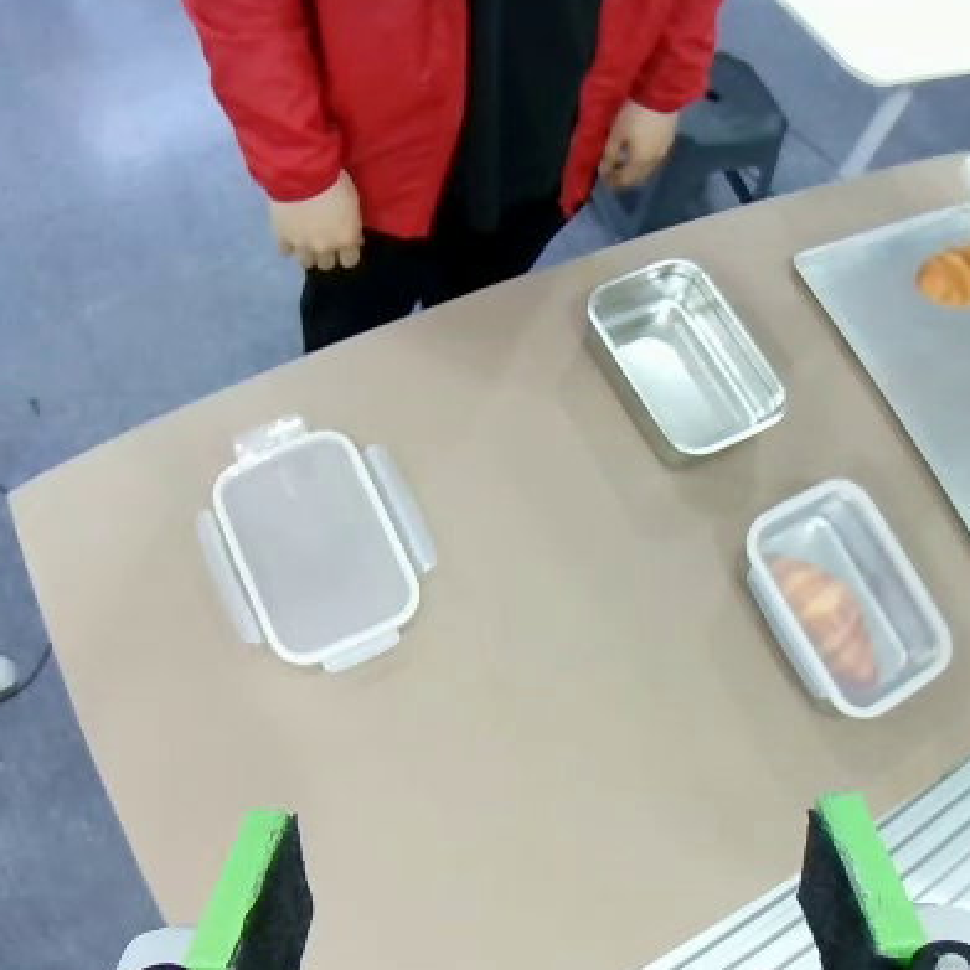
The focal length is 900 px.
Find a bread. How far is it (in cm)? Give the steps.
Pixel: (822, 601)
Endpoints: (797, 559), (871, 683)
Span in the image = sqrt((871 - 797)^2 + (683 - 559)^2) = 144 px
Physical span ≈ 12.8 cm
Depth = focal length * physical span / span in the image = 900 * 12.8 / 144 = 80.0 cm
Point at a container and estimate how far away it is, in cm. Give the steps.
Pixel: (695, 383)
Endpoints: (625, 276), (736, 443)
Span in the image = sqrt((736 - 625)^2 + (443 - 276)^2) = 201 px
Physical span ≈ 18.6 cm
Depth = focal length * physical span / span in the image = 900 * 18.6 / 201 = 83.3 cm
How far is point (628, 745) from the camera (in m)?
0.718
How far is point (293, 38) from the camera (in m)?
0.586
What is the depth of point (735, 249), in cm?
88.8
